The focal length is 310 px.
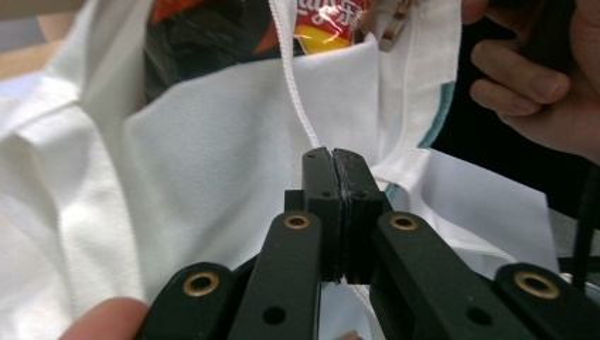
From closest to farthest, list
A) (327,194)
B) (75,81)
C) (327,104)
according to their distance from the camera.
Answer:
(327,194)
(75,81)
(327,104)

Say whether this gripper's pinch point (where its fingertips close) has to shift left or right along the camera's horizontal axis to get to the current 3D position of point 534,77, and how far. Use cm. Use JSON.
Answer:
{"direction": "right", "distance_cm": 12.4}

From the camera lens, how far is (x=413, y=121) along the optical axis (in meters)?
0.17

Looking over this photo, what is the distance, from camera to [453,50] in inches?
6.48

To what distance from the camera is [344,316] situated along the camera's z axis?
0.18m

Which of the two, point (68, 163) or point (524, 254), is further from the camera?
point (524, 254)

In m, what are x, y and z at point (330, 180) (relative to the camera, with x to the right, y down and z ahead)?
(0.009, 0.003, 0.093)

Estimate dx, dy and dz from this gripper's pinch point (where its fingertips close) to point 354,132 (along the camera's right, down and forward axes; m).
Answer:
(0.020, -0.023, 0.057)

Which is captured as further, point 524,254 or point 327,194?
point 524,254

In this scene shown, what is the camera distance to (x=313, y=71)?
14.8 cm

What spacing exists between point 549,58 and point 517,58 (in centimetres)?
1.6

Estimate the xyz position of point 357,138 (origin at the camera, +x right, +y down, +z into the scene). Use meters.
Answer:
(0.032, -0.018, 0.170)

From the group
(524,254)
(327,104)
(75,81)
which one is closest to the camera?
(75,81)

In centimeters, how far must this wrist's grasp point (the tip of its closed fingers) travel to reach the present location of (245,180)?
5.2

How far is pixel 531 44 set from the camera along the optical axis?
0.18 meters

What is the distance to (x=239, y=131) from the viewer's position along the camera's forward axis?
0.14m

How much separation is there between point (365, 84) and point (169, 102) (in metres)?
0.10

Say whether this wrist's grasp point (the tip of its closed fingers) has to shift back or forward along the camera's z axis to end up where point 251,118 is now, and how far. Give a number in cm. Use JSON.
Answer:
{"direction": "forward", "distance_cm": 3.2}

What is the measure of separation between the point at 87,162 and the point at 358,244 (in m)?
0.09

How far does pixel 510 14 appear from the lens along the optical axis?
0.18m

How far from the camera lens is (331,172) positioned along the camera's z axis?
100mm

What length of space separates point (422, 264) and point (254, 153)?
10.2 cm

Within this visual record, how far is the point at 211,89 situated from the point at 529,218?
0.28 meters

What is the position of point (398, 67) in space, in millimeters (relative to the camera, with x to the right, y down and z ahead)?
(58, -60, 180)

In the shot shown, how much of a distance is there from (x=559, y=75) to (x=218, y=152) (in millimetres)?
187

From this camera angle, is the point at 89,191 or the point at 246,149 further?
the point at 246,149

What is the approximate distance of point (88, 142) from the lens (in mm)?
102
